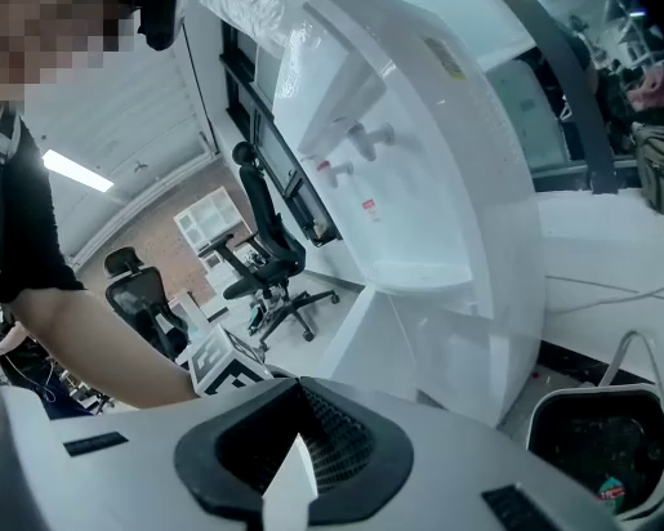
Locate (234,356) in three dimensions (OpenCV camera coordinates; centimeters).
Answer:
(-9.8, 9.2, 16.8)

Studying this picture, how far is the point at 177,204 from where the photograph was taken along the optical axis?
106.78 inches

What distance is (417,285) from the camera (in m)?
0.281

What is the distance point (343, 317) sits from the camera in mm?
1177

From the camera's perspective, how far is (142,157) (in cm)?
189.9

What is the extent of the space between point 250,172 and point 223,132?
2017 millimetres

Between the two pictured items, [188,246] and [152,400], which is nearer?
[152,400]

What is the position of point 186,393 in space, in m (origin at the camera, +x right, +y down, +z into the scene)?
(-0.167, 0.151, 0.160)

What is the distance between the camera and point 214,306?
3.049 m

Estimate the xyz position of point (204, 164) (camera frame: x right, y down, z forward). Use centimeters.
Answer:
(-218.5, -186.3, 280.6)

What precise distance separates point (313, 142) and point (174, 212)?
3671 mm

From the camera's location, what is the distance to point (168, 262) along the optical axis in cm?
269.6

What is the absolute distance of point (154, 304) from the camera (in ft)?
3.587

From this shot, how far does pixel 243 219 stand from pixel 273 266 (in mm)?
2514

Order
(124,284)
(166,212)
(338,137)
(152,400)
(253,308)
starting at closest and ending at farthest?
1. (152,400)
2. (338,137)
3. (124,284)
4. (253,308)
5. (166,212)

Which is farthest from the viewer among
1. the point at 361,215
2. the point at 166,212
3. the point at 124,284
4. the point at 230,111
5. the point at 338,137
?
the point at 166,212

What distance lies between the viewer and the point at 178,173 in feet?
8.290

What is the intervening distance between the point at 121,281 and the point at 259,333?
116.6cm

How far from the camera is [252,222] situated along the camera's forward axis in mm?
3218

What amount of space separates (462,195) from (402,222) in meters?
0.135

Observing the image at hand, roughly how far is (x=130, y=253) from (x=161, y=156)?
2.379m

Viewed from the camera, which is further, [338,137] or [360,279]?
[360,279]

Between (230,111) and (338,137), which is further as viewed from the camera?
(230,111)
